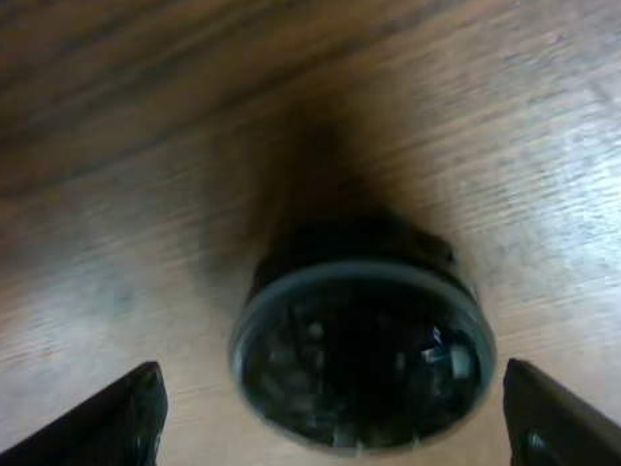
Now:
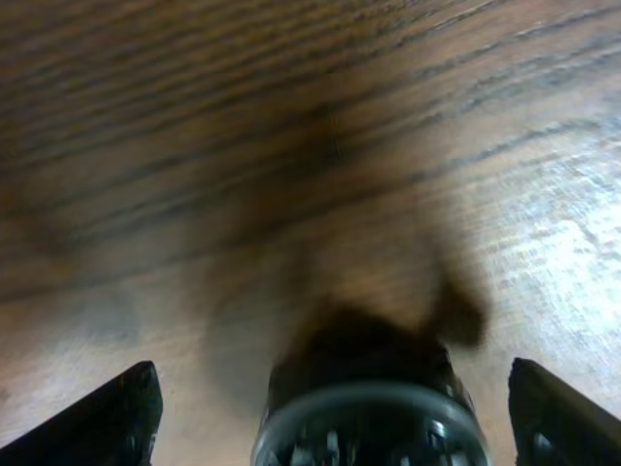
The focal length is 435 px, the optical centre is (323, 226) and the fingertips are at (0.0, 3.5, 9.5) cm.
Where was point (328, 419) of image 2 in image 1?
[312, 301]
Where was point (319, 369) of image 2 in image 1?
[303, 246]
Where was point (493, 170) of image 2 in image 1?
[478, 13]
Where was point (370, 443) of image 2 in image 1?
[356, 328]
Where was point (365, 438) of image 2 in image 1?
[350, 322]
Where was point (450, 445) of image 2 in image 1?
[451, 334]
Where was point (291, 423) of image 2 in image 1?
[271, 305]
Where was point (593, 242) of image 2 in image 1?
[606, 102]
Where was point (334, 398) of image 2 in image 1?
[320, 276]
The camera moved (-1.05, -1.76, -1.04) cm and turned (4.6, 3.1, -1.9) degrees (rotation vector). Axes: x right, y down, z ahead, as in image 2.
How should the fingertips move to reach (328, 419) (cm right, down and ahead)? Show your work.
In image 1: (312, 301)
Lens distortion: small
Corrected for the turn = (312, 301) rotated by (-4.6, -3.1, 1.9) degrees = (285, 337)
Parallax in y = 337 - 419 = -82 px
Pixels from centre = 337 - 226 = 111 px
Depth = (focal length * move down - pixels from centre * move ahead) / parallax = (435 * (-1.76) - 111 * (-1.04)) / (-82) = (-765.6 - (-115.44)) / (-82) = -650.16 / (-82) = 7.9 cm
Right of the camera = (x - centre x) * depth / focal length = (328 - 323) * 7.9 / 435 = 0.1 cm
Down from the camera = (y - centre y) * depth / focal length = (419 - 226) * 7.9 / 435 = 3.5 cm
From the fingertips = (right, down, depth) - fingertips = (0.1, 3.5, 7.9) - (0.0, 3.5, 9.5) = (0.1, 0.0, -1.6) cm
Between the fingers? yes
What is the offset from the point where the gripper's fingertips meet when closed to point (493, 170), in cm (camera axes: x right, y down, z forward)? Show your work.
In image 1: (478, 13)
Lens distortion: small
Corrected for the turn = (478, 13) rotated by (-4.6, -3.1, 1.9) degrees = (453, 63)
Parallax in y = 63 - 170 = -107 px
Pixels from centre = 63 - 226 = -163 px
Depth = (focal length * move down - pixels from centre * move ahead) / parallax = (435 * (-1.76) - (-163) * (-1.04)) / (-107) = (-765.6 - 169.52) / (-107) = -935.12 / (-107) = 8.7 cm
Right of the camera = (x - centre x) * depth / focal length = (493 - 323) * 8.7 / 435 = 3.4 cm
Down from the camera = (y - centre y) * depth / focal length = (170 - 226) * 8.7 / 435 = -1.1 cm
From the fingertips = (right, down, depth) - fingertips = (3.4, -1.1, 8.7) - (0.0, 3.5, 9.5) = (3.4, -4.6, -0.8) cm
Between the fingers? no
